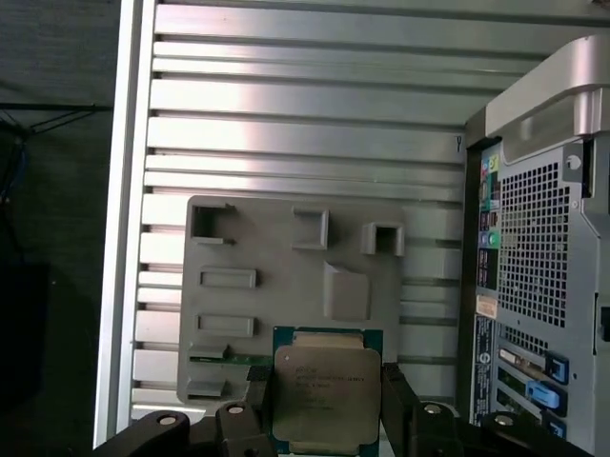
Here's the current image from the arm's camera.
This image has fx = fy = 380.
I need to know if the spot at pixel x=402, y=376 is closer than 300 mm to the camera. yep
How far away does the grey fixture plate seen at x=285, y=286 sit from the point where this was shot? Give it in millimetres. 377 mm
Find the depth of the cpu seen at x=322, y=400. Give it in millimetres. 149 mm
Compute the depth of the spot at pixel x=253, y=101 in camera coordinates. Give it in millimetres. 389 mm
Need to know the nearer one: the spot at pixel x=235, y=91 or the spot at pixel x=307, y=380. the spot at pixel x=307, y=380
